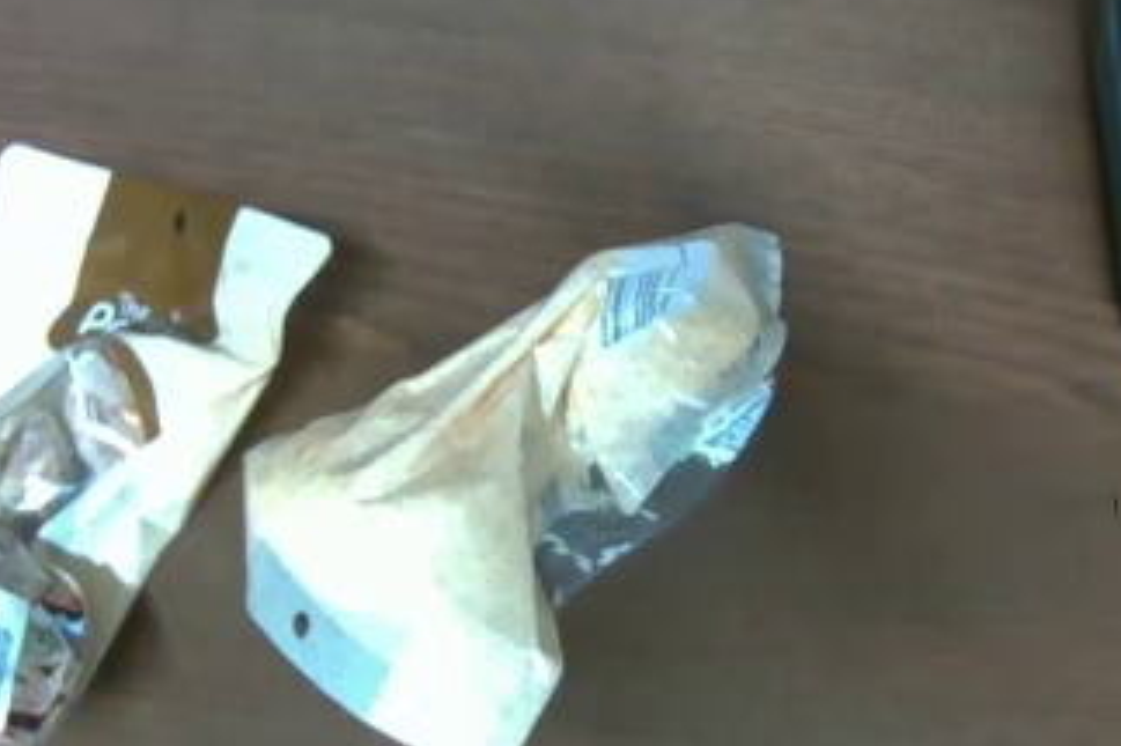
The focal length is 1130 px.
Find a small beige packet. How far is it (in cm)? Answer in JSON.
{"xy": [442, 508], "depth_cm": 31.6}
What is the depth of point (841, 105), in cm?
44.6
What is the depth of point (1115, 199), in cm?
42.3
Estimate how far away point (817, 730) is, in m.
0.365
